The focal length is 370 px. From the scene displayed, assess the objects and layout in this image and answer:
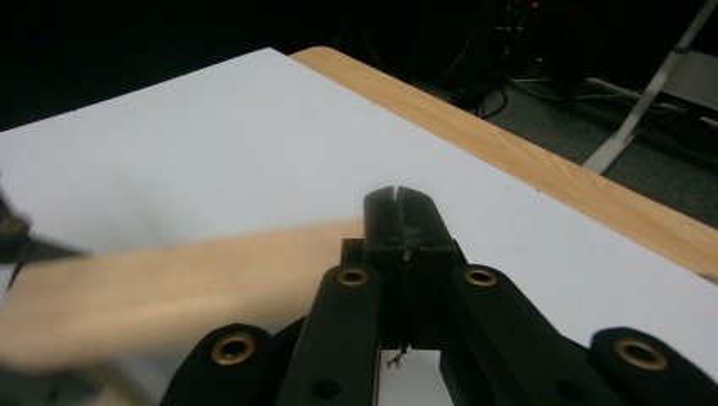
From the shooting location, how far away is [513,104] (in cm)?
168.7

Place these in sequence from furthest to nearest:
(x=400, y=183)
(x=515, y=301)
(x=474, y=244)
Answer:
(x=400, y=183) > (x=474, y=244) > (x=515, y=301)

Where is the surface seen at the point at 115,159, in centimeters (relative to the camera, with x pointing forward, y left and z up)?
(33.6, 22.3, 3.9)

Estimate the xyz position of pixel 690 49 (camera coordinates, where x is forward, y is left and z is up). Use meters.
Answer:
(1.233, -1.116, 0.515)

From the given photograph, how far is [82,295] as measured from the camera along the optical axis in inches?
4.26

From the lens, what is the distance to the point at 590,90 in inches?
69.69

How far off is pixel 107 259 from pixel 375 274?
0.096 metres

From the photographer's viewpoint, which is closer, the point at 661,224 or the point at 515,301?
the point at 515,301

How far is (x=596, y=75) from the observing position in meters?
1.831

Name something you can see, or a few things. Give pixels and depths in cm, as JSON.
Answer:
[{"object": "block", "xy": [170, 283], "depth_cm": 11.1}]

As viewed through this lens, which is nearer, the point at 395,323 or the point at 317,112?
the point at 395,323

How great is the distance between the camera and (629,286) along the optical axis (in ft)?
0.863

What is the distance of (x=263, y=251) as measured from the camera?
121 millimetres

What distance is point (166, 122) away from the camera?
0.382 meters

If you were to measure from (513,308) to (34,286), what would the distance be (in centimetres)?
13.2

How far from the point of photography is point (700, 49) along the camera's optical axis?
4.047ft

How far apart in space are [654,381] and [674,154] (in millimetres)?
1914

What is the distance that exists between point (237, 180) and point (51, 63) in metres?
0.493
